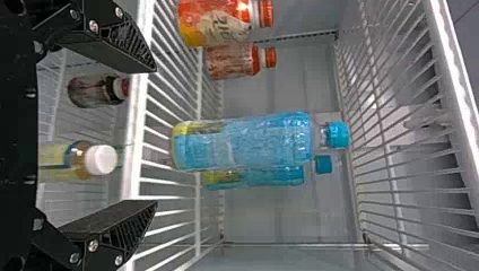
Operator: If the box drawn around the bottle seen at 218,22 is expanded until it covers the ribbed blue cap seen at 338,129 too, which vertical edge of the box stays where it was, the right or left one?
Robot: left
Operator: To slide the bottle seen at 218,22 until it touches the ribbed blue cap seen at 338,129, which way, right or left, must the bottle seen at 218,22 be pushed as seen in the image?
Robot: right
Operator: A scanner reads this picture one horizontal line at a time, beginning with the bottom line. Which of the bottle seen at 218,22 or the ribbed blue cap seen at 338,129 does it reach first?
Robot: the ribbed blue cap
